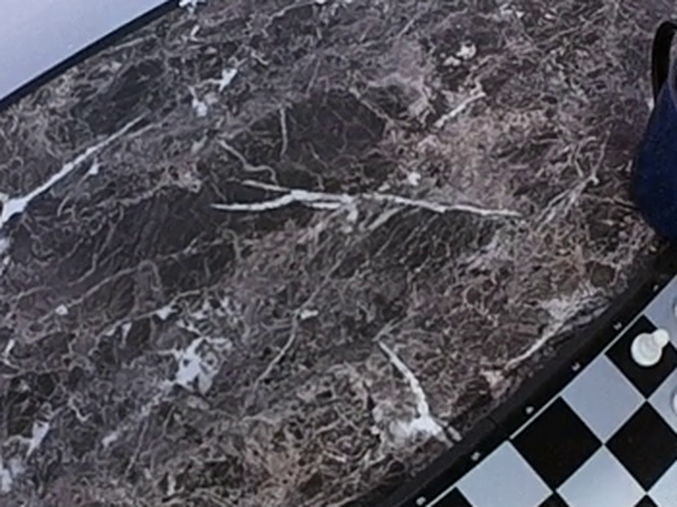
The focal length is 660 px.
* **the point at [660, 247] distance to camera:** 345 millimeters
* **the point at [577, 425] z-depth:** 288 millimeters
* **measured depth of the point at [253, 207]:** 370 millimeters
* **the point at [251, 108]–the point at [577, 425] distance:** 263 millimeters
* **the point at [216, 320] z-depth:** 339 millimeters
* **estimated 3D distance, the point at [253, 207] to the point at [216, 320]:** 70 millimeters
